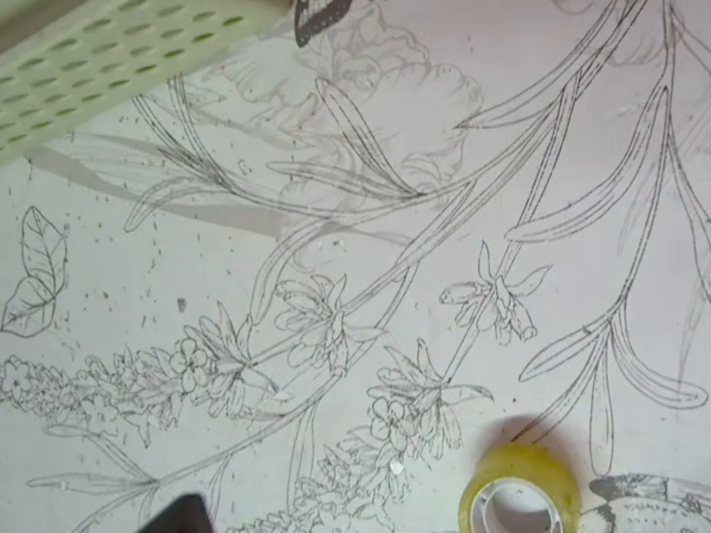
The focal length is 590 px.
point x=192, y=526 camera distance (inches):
4.1
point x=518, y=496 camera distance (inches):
9.5
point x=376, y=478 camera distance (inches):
10.7
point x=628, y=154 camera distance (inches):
7.8
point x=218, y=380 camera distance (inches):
11.8
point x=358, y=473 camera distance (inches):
10.9
